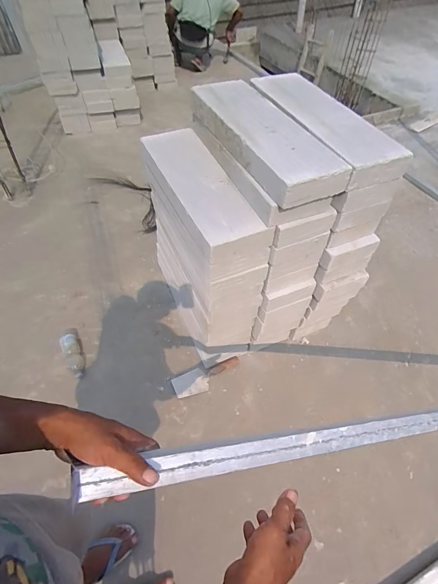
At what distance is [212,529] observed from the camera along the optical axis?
113.9 cm

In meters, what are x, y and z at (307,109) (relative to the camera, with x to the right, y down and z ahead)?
(0.269, -0.558, 1.028)

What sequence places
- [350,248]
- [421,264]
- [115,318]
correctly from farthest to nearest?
[421,264], [115,318], [350,248]

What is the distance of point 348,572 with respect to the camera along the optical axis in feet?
3.51

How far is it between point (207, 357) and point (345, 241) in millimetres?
714

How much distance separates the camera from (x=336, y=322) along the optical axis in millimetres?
1662

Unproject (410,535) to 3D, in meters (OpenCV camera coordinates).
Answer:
(0.649, 0.828, 1.146)

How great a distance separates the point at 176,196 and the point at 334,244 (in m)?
0.55

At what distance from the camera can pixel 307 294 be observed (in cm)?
124.4

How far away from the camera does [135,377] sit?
4.947 ft

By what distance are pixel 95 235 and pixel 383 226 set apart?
5.708ft

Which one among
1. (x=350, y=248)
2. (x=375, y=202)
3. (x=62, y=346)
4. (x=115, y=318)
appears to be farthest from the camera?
(x=115, y=318)

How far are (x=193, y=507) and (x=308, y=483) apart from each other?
0.42 m

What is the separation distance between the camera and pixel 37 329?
1.62 metres

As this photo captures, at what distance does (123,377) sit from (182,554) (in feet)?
2.30

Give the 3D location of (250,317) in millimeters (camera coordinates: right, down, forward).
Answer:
(119, 97, 1270)

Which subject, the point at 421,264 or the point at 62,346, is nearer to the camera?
the point at 62,346

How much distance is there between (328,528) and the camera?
1.14 metres

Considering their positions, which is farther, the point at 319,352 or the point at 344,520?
the point at 319,352

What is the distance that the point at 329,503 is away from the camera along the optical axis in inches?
46.68

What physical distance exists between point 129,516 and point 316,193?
1.21 m

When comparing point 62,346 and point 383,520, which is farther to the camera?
point 62,346

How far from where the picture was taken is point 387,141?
2.983 feet
